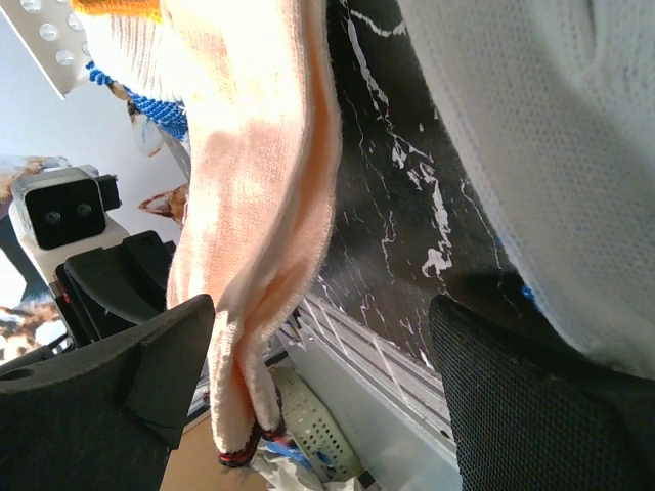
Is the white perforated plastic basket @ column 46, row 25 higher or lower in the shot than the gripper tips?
higher
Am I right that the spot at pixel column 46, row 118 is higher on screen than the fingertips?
yes
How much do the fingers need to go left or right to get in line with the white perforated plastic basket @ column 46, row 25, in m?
left by 0.15
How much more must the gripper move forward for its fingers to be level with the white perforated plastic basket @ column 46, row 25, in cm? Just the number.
14
